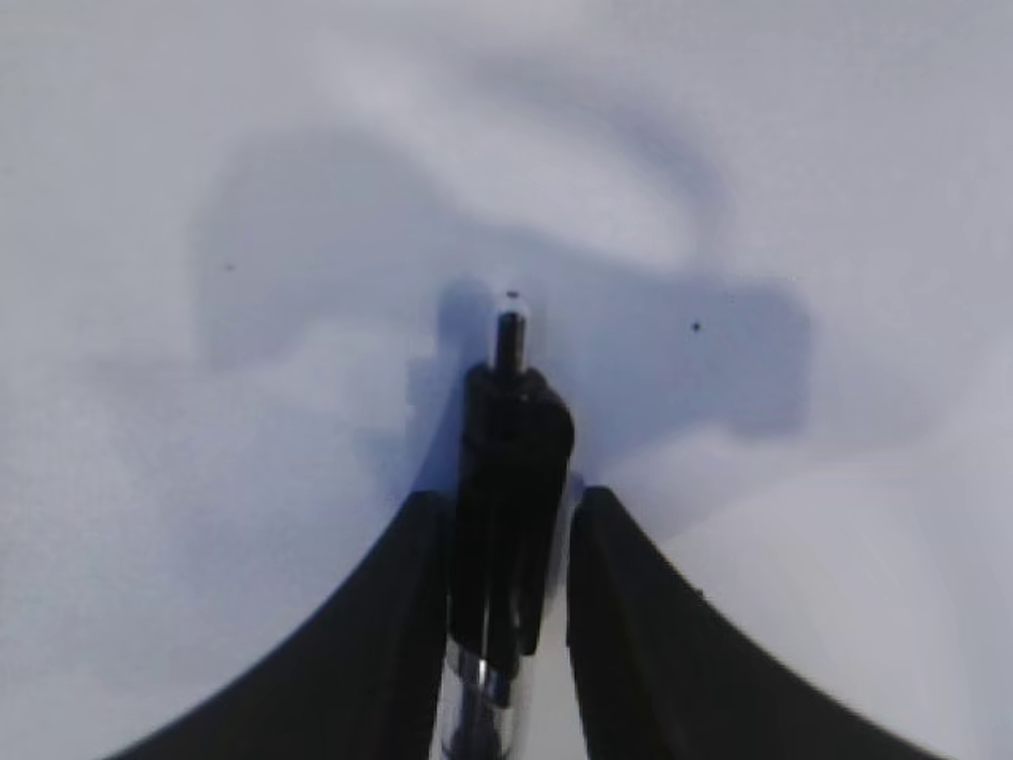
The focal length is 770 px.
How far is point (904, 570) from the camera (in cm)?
13.0
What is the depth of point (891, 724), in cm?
14.3
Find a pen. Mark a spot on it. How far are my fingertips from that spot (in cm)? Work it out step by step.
Where the fingertips would meet: at (502, 513), depth: about 12.1 cm
Pen: at (518, 426), depth: about 10.5 cm
Ahead = object depth - fingertip depth = 10.5 - 12.1 = -1.6 cm
Right of the fingertips: about 0.2 cm
Down from the fingertips: about -1.5 cm
Distance = sqrt(ahead^2 + right^2 + down^2) = sqrt((-1.6)^2 + 0.2^2 + (-1.5)^2) = 2.2 cm
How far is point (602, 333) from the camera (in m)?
0.11
